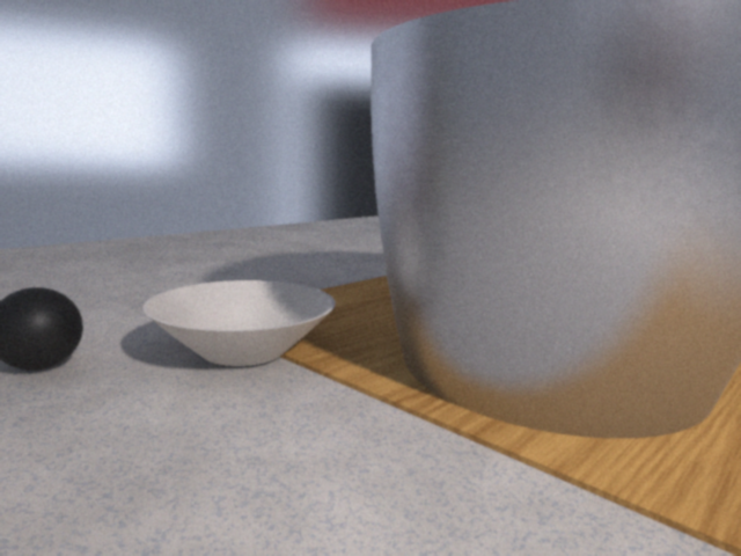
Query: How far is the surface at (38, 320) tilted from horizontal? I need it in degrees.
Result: 63
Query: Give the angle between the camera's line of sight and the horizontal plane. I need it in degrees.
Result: 13
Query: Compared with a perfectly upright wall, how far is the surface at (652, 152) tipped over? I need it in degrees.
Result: 6
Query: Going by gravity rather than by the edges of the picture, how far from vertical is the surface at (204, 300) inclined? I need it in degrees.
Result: 44
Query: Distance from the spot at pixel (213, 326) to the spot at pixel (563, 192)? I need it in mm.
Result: 206
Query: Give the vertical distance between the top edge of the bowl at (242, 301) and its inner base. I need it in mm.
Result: 24
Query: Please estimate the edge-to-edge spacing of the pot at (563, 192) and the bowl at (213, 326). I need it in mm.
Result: 30
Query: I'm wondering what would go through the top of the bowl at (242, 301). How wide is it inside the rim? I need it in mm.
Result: 93
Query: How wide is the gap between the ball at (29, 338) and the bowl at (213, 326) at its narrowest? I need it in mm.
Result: 30
